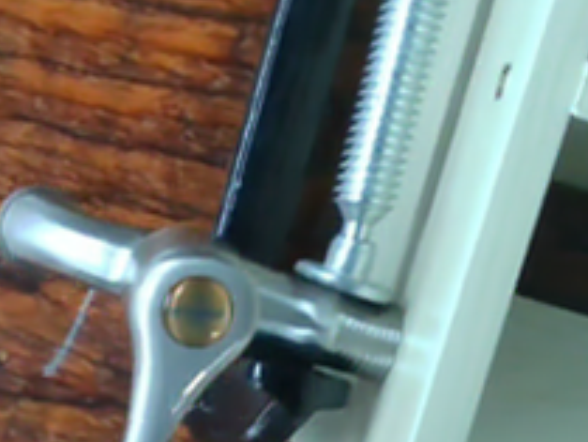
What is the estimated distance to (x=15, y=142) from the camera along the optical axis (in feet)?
1.422

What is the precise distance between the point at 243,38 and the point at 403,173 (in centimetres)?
13.7

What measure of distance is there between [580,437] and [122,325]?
0.160 meters

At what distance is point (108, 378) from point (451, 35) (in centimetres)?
18.8

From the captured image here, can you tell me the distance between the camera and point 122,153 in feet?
1.430

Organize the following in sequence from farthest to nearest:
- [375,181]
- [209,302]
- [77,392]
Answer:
[77,392], [375,181], [209,302]

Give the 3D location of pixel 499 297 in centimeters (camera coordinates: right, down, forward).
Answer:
(4.3, 1.6, 27.1)

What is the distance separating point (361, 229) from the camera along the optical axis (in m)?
0.313

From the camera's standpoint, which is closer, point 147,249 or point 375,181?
point 147,249

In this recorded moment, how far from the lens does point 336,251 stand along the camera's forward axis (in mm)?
313

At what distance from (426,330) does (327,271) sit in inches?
1.25

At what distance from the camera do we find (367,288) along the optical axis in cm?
30.9

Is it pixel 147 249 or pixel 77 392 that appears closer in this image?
pixel 147 249

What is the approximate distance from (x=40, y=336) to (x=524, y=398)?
166 mm

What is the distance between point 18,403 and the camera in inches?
17.24

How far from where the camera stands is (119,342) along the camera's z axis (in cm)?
43.9

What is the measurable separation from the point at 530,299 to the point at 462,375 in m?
0.177

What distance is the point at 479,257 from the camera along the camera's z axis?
0.272 m

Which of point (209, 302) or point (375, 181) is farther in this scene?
point (375, 181)

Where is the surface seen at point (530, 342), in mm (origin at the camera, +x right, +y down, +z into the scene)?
(78, 40, 428)

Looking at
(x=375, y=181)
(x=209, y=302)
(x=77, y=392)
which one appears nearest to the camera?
(x=209, y=302)

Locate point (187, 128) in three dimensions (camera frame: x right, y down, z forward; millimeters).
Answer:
(-37, -32, 437)

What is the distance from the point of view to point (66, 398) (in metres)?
0.439
